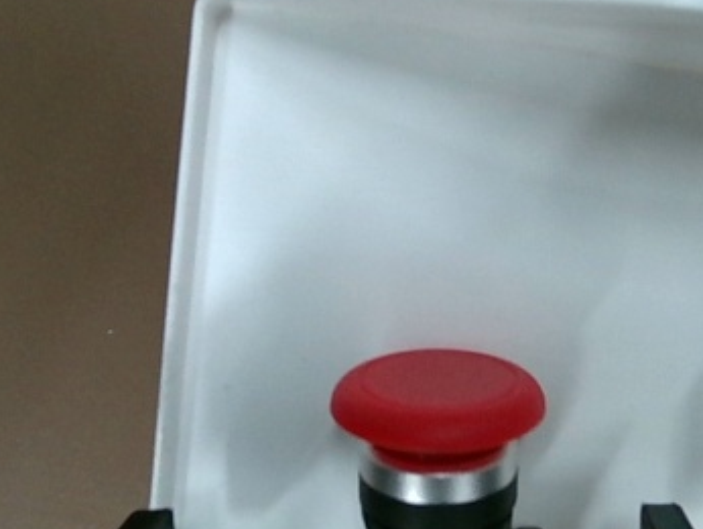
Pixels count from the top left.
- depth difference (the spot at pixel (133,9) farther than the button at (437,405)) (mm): 169
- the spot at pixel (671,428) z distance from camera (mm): 162
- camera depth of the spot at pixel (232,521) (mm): 182
